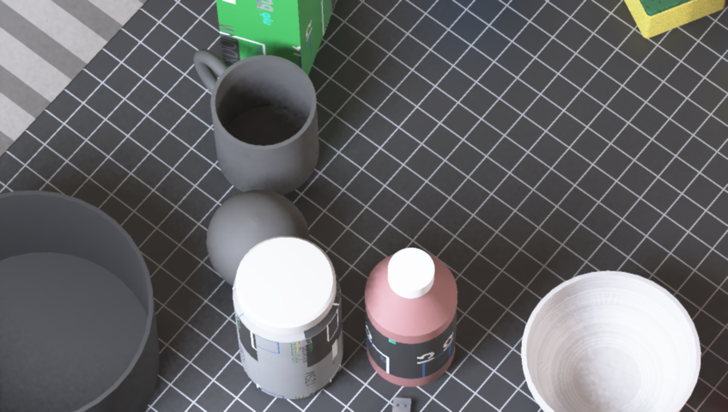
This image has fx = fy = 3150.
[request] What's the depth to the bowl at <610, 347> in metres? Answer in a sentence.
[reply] The camera sees the bowl at <610, 347> at a depth of 2.16 m.
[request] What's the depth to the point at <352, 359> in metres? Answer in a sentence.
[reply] The camera sees the point at <352, 359> at a depth of 2.16 m.
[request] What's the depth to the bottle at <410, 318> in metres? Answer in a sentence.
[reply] The camera sees the bottle at <410, 318> at a depth of 2.06 m.
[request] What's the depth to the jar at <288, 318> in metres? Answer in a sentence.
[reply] The camera sees the jar at <288, 318> at a depth of 2.04 m.
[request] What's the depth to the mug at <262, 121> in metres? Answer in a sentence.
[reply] The camera sees the mug at <262, 121> at a depth of 2.24 m.
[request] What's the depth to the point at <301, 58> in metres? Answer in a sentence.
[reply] The camera sees the point at <301, 58> at a depth of 2.21 m.
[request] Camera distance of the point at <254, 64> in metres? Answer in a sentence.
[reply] The range from the camera to the point at <254, 64> is 2.18 m.
